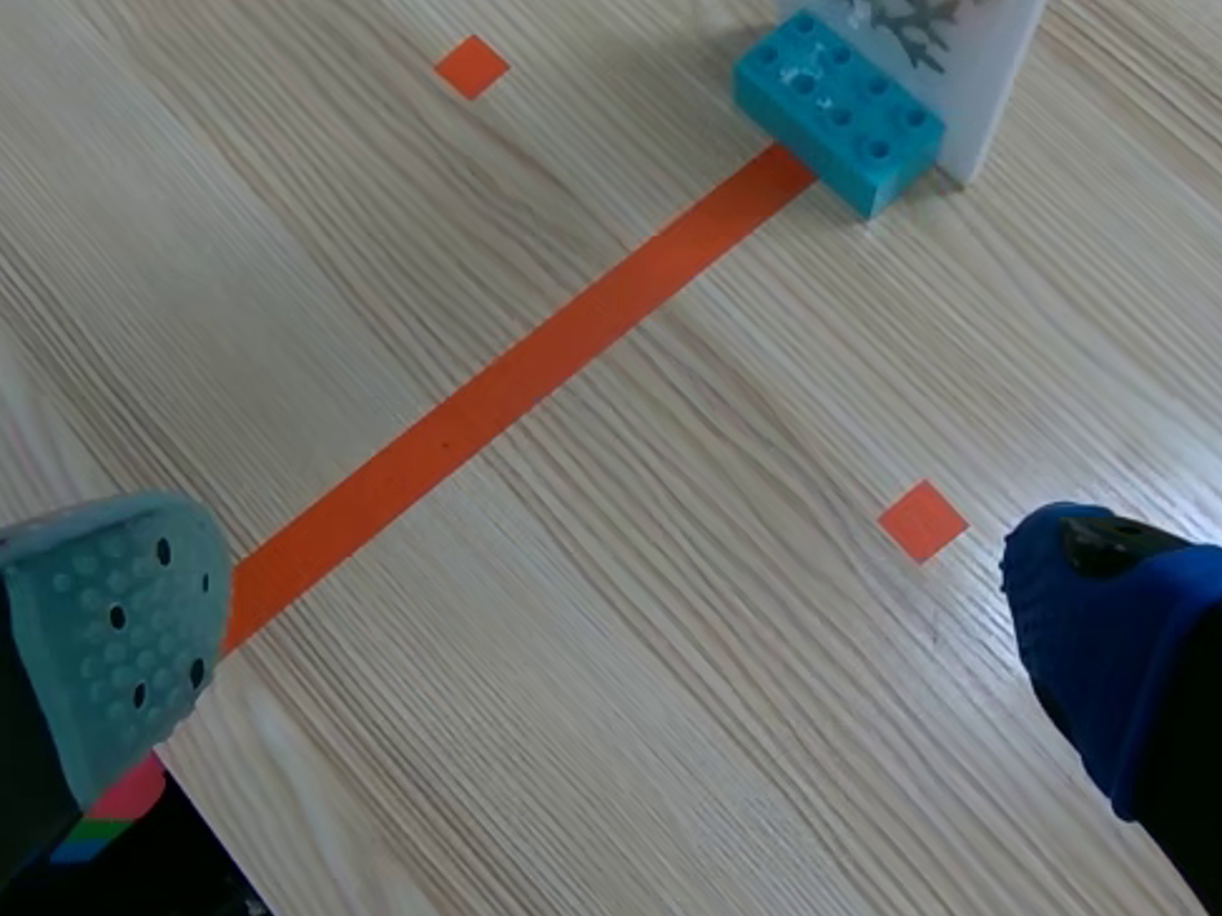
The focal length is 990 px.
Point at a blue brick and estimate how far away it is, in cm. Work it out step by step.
Pixel: (806, 89)
Edge pixels: (758, 42), (913, 177)
Apparent size = √((913 − 758)² + (177 − 42)²) = 206 px
Physical size ≈ 6.7 cm
Depth = focal length × physical size ÷ apparent size = 990 × 6.7 ÷ 206 = 32.2 cm
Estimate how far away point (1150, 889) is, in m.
0.269
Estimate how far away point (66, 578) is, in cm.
8.9
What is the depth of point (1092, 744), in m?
0.099
